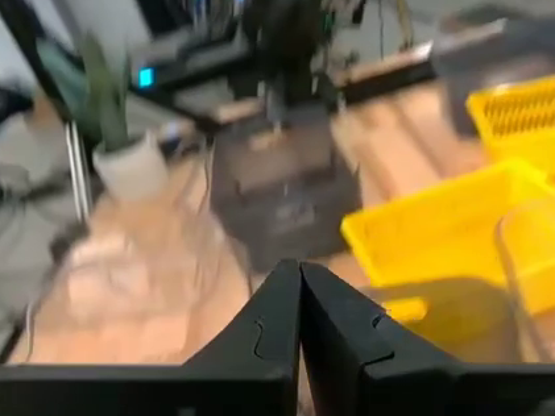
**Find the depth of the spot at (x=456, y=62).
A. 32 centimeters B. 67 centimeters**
B

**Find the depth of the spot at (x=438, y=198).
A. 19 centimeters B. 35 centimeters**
B

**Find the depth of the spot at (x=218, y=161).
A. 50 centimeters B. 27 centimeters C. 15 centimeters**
A

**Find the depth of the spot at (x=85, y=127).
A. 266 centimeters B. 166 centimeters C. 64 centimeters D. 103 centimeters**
C

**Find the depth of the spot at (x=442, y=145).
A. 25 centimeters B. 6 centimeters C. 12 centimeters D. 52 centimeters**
D

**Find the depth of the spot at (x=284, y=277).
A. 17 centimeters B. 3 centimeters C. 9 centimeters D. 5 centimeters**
C

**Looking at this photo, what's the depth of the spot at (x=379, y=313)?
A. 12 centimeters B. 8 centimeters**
B

